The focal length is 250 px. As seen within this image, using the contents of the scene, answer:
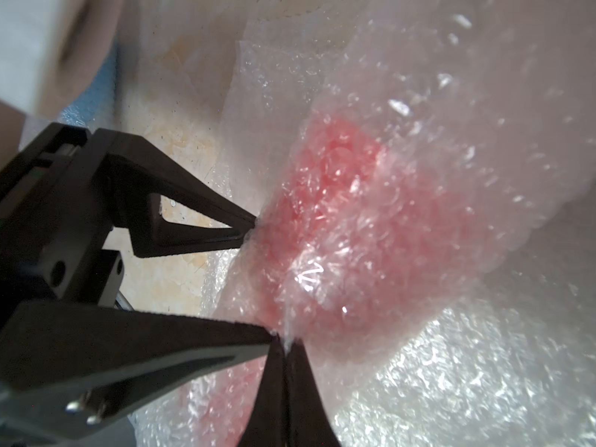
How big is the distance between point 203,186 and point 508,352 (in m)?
0.180

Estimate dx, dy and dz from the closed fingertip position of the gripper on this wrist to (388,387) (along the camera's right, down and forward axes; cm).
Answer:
(6.3, 5.0, 7.2)

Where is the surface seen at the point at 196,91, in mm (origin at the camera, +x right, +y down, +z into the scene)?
(-106, -128, 252)

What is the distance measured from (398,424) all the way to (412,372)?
3.6 centimetres

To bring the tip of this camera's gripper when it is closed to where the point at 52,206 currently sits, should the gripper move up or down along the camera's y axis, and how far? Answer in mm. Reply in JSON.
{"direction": "up", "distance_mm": 54}

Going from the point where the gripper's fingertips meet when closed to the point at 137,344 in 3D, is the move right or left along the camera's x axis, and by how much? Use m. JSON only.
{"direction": "left", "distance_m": 0.042}

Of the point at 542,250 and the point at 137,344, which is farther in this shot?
the point at 542,250

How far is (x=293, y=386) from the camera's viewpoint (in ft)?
0.236

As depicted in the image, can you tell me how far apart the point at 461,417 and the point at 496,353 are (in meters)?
0.042

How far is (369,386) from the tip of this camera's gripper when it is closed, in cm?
10.5

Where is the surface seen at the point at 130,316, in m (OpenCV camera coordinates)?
(-0.050, 0.026, 0.073)

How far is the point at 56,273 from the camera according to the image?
0.259 feet

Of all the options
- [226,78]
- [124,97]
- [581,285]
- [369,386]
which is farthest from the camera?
[124,97]

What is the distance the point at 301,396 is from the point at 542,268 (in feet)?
0.458

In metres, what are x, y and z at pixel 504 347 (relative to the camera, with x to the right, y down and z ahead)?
(0.110, 0.062, 0.142)

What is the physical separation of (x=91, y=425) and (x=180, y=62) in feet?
0.968

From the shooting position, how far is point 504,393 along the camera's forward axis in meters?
0.143

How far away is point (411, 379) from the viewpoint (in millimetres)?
161

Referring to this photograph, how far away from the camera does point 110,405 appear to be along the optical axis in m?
0.090

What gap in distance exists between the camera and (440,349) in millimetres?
153

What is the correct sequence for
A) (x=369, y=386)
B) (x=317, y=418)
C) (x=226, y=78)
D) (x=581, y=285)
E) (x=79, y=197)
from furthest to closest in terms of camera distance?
(x=226, y=78) > (x=369, y=386) > (x=581, y=285) > (x=79, y=197) > (x=317, y=418)

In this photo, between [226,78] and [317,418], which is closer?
[317,418]

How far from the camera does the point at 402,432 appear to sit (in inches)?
6.54

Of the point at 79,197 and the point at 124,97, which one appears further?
the point at 124,97

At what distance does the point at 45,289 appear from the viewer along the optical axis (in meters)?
0.074

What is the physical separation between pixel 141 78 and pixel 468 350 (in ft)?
1.303

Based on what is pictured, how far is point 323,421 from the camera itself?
0.062m
